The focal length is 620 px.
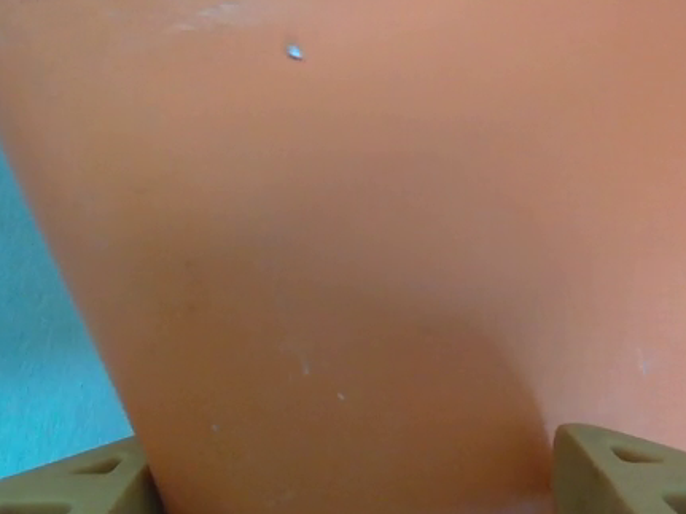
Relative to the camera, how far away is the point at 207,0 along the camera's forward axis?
0.083m

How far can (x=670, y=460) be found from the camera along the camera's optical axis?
0.077 metres

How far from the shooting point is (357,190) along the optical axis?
89 mm

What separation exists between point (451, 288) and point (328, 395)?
0.079ft

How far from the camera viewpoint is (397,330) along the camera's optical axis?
92 mm

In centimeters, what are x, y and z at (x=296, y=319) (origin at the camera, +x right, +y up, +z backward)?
(-0.7, -0.9, -8.9)

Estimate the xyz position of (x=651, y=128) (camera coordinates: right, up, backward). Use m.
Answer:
(0.051, 0.021, -0.100)

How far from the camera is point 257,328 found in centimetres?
8.8

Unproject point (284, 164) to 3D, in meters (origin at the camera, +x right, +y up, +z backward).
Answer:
(-0.008, 0.013, -0.087)

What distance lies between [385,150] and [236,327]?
33 mm

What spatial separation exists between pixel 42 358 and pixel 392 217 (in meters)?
0.094

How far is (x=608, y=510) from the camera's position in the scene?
0.074 metres

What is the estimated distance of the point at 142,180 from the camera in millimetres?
83

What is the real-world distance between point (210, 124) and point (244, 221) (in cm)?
1.4

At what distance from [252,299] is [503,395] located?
0.138ft

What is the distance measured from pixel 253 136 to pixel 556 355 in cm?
5.8

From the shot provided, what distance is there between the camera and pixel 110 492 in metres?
0.075

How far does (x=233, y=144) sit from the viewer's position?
85 millimetres
